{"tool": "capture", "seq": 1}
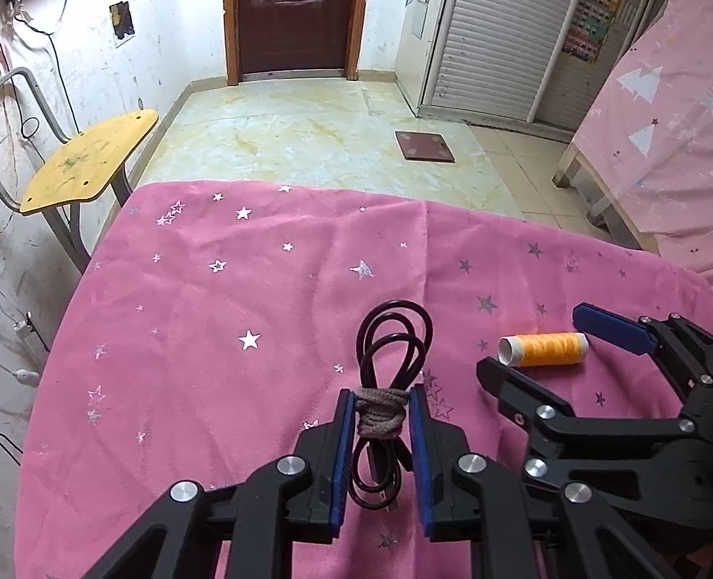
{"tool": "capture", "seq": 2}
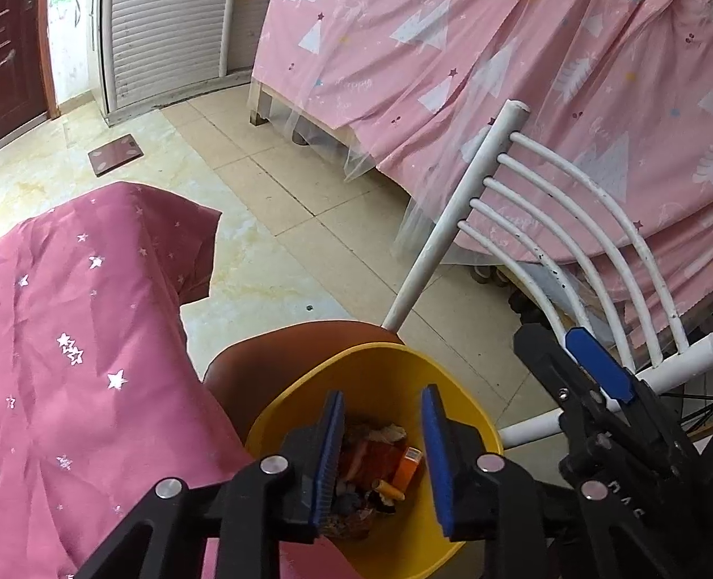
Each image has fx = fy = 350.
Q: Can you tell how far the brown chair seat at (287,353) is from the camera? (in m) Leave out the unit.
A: 0.55
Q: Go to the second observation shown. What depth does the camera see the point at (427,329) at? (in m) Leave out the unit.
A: 1.16
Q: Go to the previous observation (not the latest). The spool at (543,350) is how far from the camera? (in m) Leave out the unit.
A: 0.16
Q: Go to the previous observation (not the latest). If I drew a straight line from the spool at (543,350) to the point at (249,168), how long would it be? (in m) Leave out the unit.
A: 1.52
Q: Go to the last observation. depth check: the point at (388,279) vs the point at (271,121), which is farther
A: point at (271,121)
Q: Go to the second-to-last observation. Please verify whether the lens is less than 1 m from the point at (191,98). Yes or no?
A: no
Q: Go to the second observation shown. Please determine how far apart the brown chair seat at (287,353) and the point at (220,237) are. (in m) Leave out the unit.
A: 0.79
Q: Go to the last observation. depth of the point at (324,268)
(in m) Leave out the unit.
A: 1.21
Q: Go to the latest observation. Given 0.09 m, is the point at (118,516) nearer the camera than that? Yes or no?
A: no
